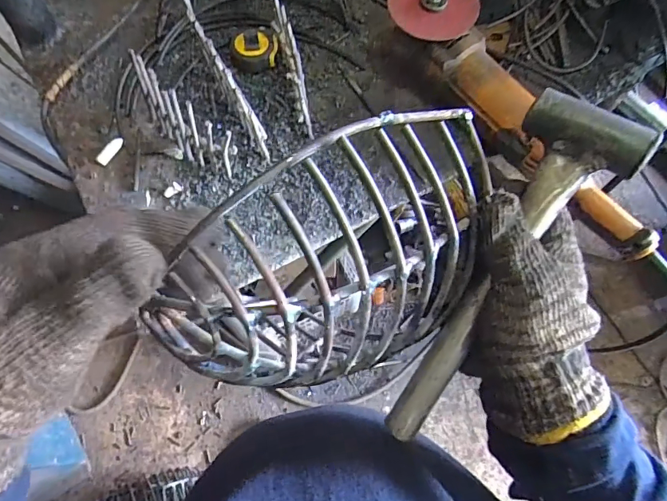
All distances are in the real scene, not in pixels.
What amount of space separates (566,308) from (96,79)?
57.8 centimetres

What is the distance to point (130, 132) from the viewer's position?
526 mm

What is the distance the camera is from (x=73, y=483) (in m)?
1.19

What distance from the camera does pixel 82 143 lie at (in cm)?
52.0

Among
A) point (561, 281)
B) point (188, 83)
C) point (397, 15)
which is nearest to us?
point (561, 281)

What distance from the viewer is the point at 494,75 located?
486 mm

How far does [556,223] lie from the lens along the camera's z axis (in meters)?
0.28

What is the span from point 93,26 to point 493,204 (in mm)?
591

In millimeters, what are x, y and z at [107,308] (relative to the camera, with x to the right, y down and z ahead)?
(-96, 24, 189)

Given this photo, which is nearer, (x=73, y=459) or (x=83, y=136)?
(x=83, y=136)

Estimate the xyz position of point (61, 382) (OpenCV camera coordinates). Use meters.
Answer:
(-0.115, 0.056, 0.190)

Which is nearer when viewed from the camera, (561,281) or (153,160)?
(561,281)

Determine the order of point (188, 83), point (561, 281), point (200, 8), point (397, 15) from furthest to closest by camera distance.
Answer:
point (200, 8) → point (188, 83) → point (397, 15) → point (561, 281)

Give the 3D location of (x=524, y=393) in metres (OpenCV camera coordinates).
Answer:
(0.116, 0.087, 0.272)

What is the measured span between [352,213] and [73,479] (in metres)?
1.19

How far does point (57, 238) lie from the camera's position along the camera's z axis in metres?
0.20

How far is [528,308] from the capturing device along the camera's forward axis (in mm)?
250

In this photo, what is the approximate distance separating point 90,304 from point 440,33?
444 millimetres

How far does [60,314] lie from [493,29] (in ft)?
1.97

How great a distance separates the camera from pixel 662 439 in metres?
1.23

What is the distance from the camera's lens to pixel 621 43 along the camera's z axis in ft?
1.87

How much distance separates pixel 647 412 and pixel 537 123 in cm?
135.6
